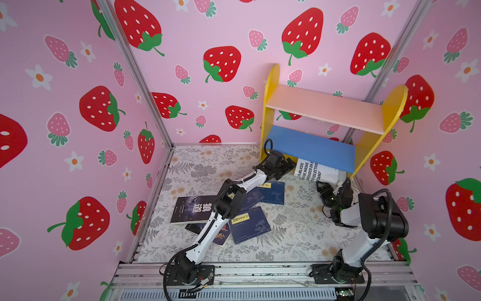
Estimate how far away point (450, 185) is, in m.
0.610
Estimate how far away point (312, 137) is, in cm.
124.6
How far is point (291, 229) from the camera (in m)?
0.879
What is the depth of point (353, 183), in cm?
104.6
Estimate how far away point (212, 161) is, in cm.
115.4
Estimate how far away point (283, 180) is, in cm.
106.0
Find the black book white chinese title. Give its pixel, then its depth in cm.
(188, 210), 91.6 cm
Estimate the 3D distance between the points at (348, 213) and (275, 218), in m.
0.340
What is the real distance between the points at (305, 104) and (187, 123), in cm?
71.3
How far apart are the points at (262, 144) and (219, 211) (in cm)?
47.4
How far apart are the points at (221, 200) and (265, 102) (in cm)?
47.3
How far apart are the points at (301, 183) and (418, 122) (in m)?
0.565
